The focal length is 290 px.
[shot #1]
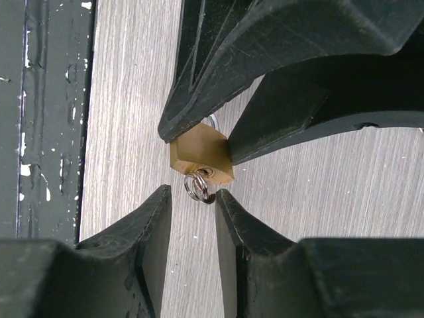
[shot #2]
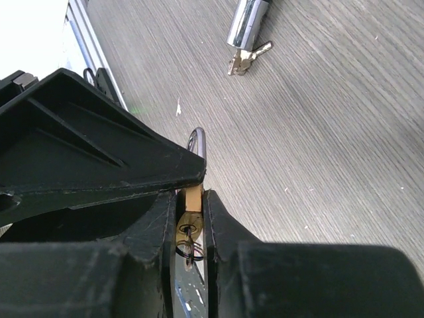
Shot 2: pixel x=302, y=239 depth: 24.4 cm
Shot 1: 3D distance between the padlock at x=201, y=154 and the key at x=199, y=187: 1.9 cm
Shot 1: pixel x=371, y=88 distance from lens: 10.4 cm
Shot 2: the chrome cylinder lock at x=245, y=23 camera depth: 23.5 cm
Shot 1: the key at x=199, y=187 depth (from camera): 15.3 cm
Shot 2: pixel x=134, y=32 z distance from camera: 40.2 cm
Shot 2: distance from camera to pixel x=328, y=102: 21.4 cm
